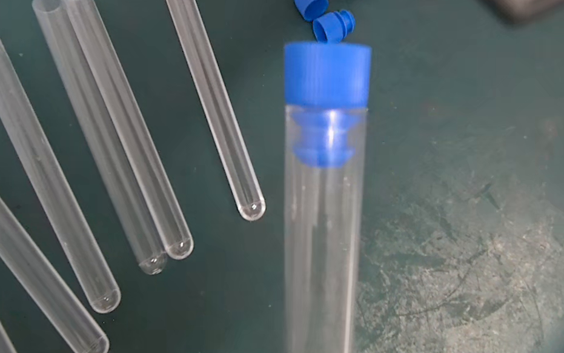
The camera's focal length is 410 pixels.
Does this frame include the bare tubes? True or false?
true
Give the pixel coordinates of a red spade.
The camera can't see the red spade from here.
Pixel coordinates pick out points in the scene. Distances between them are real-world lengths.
Judging from the image, how far is point (481, 161) from point (429, 101)?
1.6 in
How far is the blue stopper located at (328, 74) located from point (89, 70)?
7.6 in
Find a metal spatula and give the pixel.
This photo doesn't show any metal spatula.
